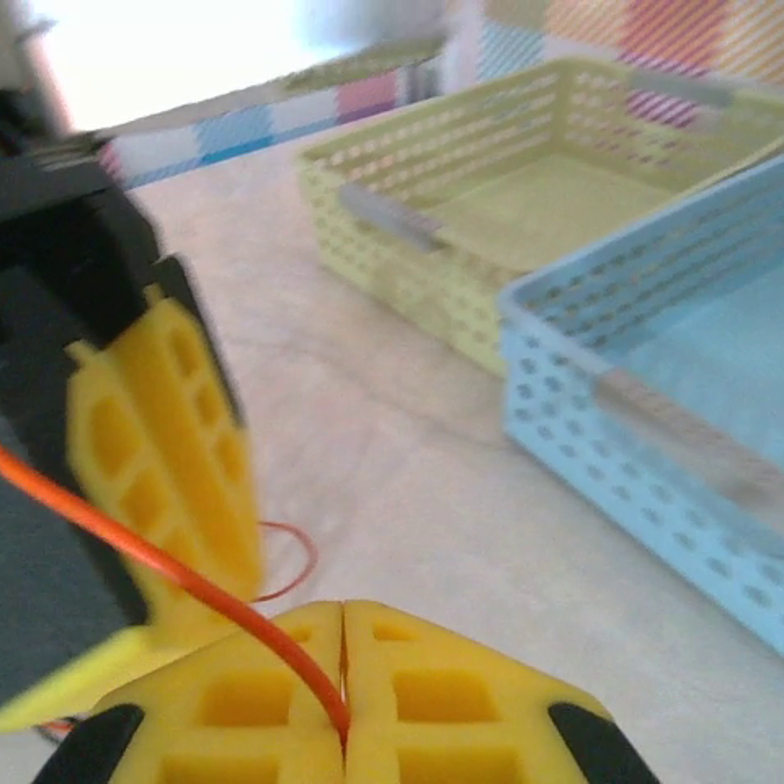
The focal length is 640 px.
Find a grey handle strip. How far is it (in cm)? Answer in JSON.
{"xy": [703, 449], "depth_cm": 20.6}
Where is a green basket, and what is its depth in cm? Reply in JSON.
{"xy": [459, 195], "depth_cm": 52.8}
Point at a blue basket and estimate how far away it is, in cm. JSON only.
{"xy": [685, 358], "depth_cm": 35.7}
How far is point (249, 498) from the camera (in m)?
0.132
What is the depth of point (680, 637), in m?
0.245
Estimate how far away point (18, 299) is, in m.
0.084
